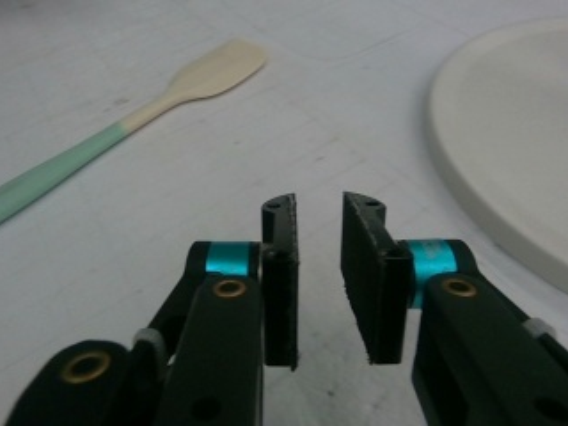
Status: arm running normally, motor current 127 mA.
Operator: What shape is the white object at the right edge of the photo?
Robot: Round and flat
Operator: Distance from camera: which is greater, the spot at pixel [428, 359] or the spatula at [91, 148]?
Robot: The spatula at [91, 148]
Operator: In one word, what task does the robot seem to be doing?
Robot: Grasping
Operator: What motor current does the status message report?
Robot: 127 mA
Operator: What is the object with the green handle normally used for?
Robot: Stirring or scraping food
